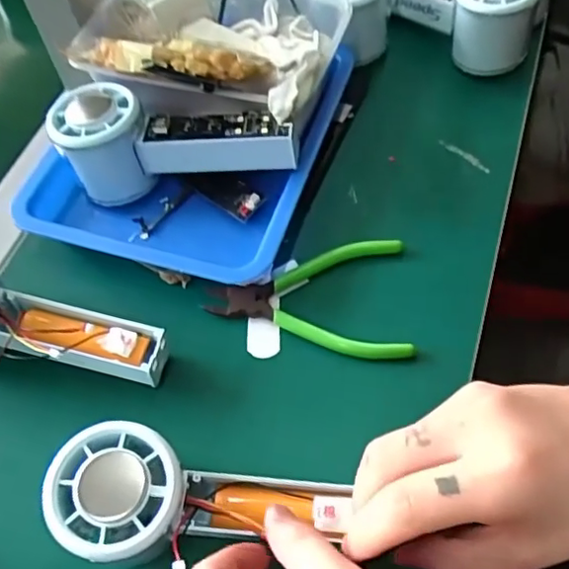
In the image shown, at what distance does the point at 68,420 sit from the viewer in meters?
0.343

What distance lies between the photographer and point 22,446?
1.124 ft

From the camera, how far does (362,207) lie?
40.5cm

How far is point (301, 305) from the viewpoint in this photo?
37.3 cm

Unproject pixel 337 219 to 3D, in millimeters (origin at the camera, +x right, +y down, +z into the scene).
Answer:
(35, -43, 398)

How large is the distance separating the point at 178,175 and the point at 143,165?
0.92 inches

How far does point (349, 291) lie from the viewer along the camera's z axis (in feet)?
1.226

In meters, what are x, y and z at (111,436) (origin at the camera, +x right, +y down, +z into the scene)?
(-0.078, 0.068, 0.272)

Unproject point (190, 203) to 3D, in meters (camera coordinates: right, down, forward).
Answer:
(-0.063, -0.054, 0.404)

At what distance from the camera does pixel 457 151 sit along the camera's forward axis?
423mm

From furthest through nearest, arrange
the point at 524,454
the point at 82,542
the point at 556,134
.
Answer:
the point at 556,134, the point at 82,542, the point at 524,454

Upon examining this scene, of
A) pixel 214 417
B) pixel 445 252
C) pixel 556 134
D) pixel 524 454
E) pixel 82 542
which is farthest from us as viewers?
pixel 556 134

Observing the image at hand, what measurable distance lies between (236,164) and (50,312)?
0.469ft

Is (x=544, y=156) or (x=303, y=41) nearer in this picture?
(x=303, y=41)

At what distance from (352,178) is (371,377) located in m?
0.145

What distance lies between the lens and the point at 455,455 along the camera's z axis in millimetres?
229

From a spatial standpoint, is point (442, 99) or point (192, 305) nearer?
point (192, 305)

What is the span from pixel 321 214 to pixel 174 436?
17.0 cm

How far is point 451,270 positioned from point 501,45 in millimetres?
178

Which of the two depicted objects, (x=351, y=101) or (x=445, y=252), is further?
(x=351, y=101)

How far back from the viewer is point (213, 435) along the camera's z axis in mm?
333

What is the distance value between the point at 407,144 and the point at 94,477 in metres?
0.299

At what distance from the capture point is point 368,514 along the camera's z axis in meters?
0.232
